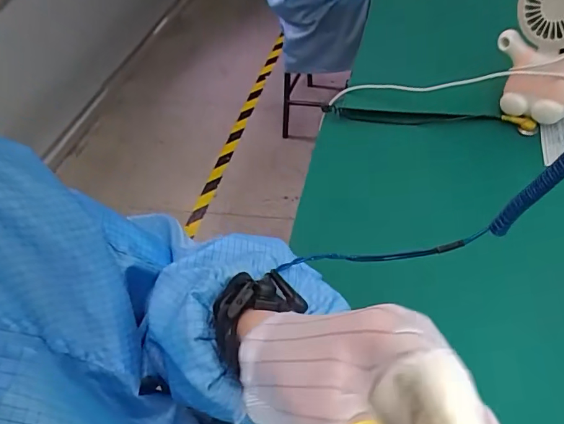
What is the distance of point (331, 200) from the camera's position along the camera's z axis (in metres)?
0.616

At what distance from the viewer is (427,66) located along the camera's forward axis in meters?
1.188

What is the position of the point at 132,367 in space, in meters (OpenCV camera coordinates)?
(-0.096, 0.105, 0.302)

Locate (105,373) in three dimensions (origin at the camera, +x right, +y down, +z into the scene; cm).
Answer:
(-10.9, 10.4, 29.1)

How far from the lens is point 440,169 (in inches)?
21.27

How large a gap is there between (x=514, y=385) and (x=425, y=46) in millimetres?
948

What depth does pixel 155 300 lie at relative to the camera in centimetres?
29.1

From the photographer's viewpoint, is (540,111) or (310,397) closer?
(310,397)

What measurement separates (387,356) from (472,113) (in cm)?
41.7

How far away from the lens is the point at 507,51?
0.457 m

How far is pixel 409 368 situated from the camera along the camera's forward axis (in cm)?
14.6

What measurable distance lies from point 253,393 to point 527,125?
0.430 m

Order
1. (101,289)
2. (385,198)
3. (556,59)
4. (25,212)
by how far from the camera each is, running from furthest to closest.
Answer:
(385,198) → (556,59) → (101,289) → (25,212)

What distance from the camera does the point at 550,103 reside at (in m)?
0.440

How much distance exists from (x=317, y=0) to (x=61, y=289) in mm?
1323

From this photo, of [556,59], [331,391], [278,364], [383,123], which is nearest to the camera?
[331,391]

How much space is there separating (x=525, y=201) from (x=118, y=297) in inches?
9.96

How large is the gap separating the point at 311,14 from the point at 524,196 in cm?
135.3

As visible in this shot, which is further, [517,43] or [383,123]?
[383,123]

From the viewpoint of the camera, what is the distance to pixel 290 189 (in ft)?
5.340

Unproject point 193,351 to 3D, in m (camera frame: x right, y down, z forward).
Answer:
(-0.047, 0.078, 0.247)

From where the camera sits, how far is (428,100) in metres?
0.495

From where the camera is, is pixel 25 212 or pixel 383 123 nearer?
pixel 25 212
